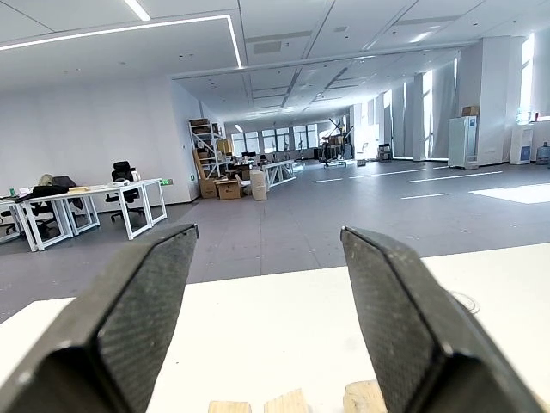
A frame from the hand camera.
[request] Tell me which of pixel (x=284, y=339) and pixel (x=221, y=396) is more distant from the lens.
[reply] pixel (x=284, y=339)
[request] What's the distance from my viewpoint to pixel (x=228, y=368) in metres?
[reply] about 0.281m
[request] Give me the depth of pixel (x=311, y=352). [metres]
[reply] about 0.291m
[request] Depth reading at pixel (x=527, y=262) in metres?
[reply] about 0.416m
[request] Which is at a greater distance from the camera, pixel (x=461, y=290) or pixel (x=311, y=342)?
[reply] pixel (x=461, y=290)
